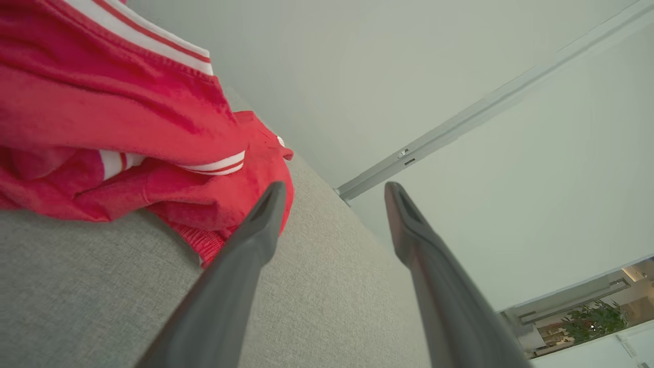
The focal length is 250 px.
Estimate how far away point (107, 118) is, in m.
0.127
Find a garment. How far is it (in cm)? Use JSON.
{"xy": [125, 139], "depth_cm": 12.9}
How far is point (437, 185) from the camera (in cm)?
83.1
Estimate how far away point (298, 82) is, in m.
0.671
